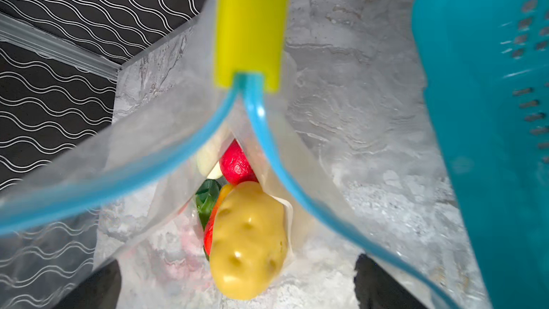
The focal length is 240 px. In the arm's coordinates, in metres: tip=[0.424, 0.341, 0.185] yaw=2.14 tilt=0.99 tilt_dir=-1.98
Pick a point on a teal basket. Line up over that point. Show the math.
Teal basket: pixel (505, 6)
Spot straight below the gripper: (353, 239)
Offset right in the picture ≈ 0.111 m
Offset up in the picture ≈ 0.118 m
Picture right, in the arm's axes = (cos(yaw), sin(yaw)) = (cos(2.14), sin(2.14)) = (-0.539, 0.842)
Picture up, in the arm's axes = (-sin(yaw), cos(yaw)) = (-0.842, -0.539)
Move = offset right × picture right + offset up × picture up = 0.111 × (-0.539, 0.842) + 0.118 × (-0.842, -0.539) = (-0.159, 0.030) m
New position = tip + move = (0.424, 0.341) + (-0.159, 0.030) = (0.265, 0.371) m
Distance to move = √((-0.159)² + 0.030²) = 0.162 m
Lined up before moving (within 0.02 m)? 0.162 ≥ 0.02, so no
